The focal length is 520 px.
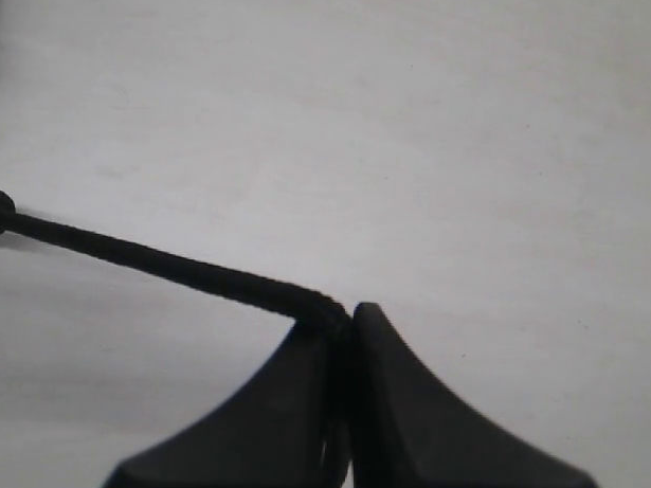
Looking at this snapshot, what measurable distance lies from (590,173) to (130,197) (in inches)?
14.43

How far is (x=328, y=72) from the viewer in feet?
1.108

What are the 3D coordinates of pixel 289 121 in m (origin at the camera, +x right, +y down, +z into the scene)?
(-0.023, -0.077, 0.326)

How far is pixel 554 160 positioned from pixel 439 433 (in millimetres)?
406

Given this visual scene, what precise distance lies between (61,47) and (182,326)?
16.3 centimetres

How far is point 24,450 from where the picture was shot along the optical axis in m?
0.266

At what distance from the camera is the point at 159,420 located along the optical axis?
0.962 ft

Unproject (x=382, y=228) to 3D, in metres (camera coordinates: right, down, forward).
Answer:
(0.039, -0.011, 0.354)

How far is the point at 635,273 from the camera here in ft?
1.523

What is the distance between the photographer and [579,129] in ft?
1.432

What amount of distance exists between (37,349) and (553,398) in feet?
1.193

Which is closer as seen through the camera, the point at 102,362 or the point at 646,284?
the point at 102,362

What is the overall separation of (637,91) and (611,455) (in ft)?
1.043

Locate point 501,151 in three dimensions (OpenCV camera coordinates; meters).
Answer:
(0.135, -0.071, 0.400)

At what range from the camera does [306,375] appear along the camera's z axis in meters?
0.085

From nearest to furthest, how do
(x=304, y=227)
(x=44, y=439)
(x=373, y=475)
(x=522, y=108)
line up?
1. (x=373, y=475)
2. (x=44, y=439)
3. (x=304, y=227)
4. (x=522, y=108)

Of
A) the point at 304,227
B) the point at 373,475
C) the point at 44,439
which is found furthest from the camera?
the point at 304,227

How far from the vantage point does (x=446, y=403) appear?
7.7 centimetres

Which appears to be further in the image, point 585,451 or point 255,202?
point 585,451

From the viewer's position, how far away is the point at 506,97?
402 millimetres

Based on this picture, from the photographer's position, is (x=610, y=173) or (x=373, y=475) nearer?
(x=373, y=475)

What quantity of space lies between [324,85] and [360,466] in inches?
10.95

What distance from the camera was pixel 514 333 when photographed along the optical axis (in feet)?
1.324
